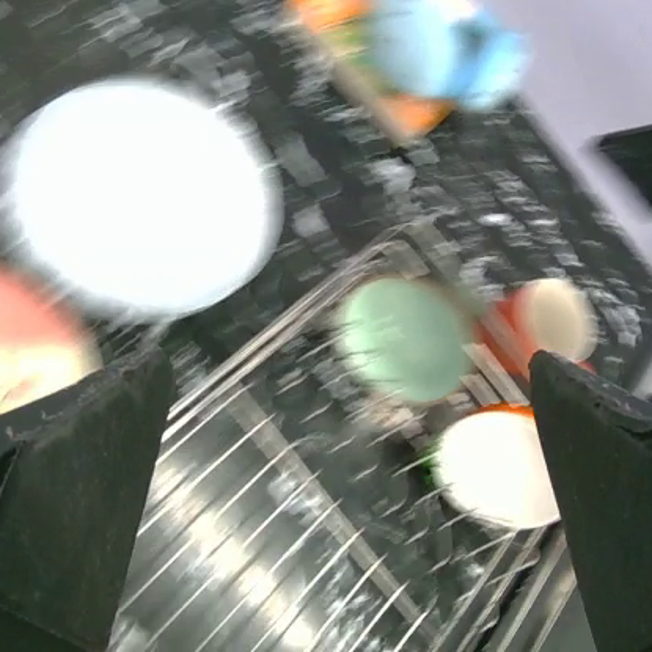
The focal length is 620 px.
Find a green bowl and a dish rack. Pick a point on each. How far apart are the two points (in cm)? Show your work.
Green bowl: at (406, 336), depth: about 51.1 cm
Dish rack: at (297, 530), depth: about 50.5 cm
Offset across the image: about 18.3 cm
Depth offset = 51.1 - 50.5 = 0.6 cm
Distance = sqrt(offset across the image^2 + depth offset^2) = sqrt(18.3^2 + 0.6^2) = 18.3 cm
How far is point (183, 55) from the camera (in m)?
0.598
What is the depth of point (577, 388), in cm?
12.0
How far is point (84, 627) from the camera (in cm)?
10.0
